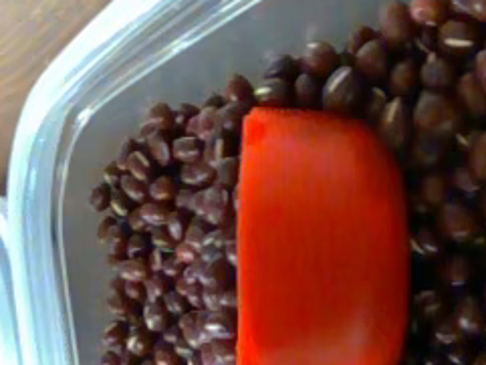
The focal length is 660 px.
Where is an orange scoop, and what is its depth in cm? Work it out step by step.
Position in the image: (323, 269)
Opposite edges: (239, 292), (409, 298)
Size in pixels = √((409 − 239)² + (298 − 292)²) = 170 px
True size ≈ 2.8 cm
Distance from the camera = focal length × true size ÷ size in pixels = 660 × 2.8 ÷ 170 = 10.9 cm
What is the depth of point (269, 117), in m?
0.112
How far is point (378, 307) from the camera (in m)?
0.104
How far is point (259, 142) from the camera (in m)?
0.107
